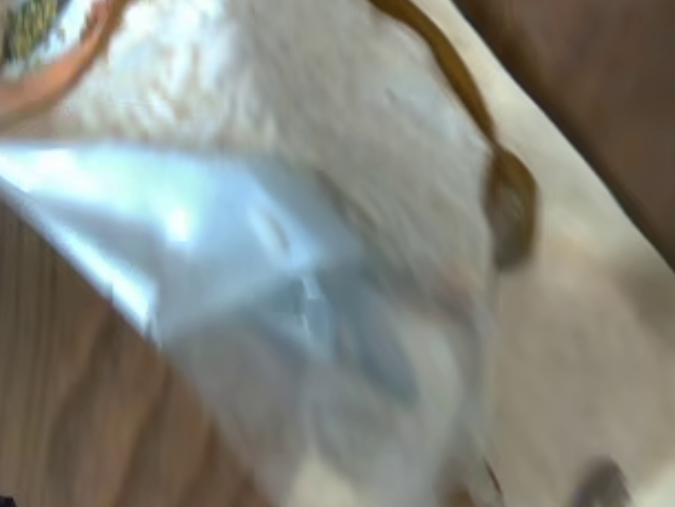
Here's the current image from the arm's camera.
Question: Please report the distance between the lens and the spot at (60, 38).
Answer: 3.7 in.

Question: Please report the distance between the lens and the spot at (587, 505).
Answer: 5.8 in.

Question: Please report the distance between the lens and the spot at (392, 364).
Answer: 3.7 in.

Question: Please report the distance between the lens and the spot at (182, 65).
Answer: 3.4 in.

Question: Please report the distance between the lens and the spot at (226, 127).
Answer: 3.3 in.

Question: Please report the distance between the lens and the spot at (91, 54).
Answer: 3.5 in.

